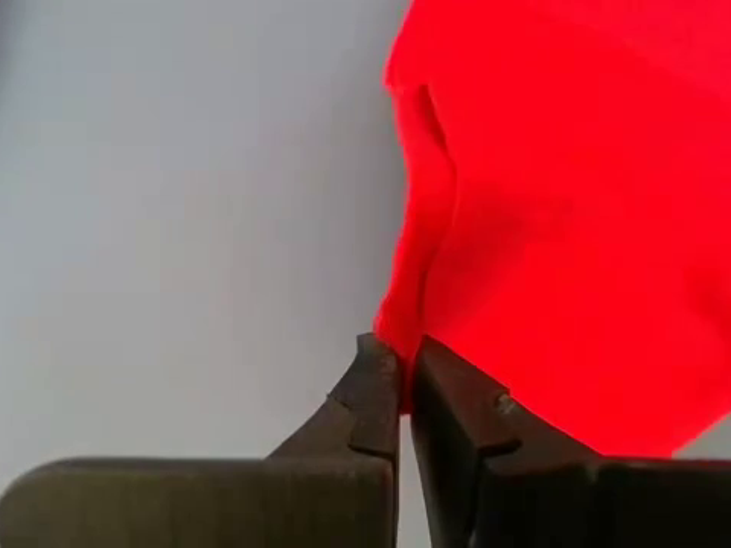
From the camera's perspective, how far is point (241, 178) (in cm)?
24.7

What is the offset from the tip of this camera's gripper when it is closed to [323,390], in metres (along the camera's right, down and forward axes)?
(-0.030, 0.039, 0.143)

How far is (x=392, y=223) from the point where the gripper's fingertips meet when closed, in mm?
141

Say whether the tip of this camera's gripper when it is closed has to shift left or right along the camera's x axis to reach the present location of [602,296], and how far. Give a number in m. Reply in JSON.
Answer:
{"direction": "right", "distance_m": 0.101}

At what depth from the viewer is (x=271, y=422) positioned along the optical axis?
25.6 cm

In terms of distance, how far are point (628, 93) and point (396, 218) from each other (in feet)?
0.378

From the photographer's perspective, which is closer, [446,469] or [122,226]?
[446,469]

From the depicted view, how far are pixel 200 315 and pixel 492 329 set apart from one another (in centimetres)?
14.7

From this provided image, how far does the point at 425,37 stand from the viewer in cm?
21.8

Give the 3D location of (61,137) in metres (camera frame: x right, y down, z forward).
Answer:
(-0.158, -0.071, 0.253)

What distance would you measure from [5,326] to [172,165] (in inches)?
5.15

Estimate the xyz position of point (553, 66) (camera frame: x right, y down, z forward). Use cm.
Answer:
(8.2, -9.1, 21.6)

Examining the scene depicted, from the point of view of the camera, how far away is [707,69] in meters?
0.212

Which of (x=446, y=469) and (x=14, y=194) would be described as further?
(x=14, y=194)

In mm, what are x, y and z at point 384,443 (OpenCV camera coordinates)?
(2, 21, 62)

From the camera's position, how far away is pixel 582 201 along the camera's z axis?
22.5 centimetres

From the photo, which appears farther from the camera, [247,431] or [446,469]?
[247,431]

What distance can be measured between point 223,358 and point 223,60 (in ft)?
0.493

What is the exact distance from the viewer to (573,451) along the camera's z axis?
60 millimetres

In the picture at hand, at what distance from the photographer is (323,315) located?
9.80 inches

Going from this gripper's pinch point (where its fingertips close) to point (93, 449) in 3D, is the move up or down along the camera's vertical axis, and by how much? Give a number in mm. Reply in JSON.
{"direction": "down", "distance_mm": 76}

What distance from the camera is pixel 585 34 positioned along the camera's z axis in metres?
0.213

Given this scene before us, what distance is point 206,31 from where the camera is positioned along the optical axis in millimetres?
242

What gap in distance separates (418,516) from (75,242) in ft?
0.754
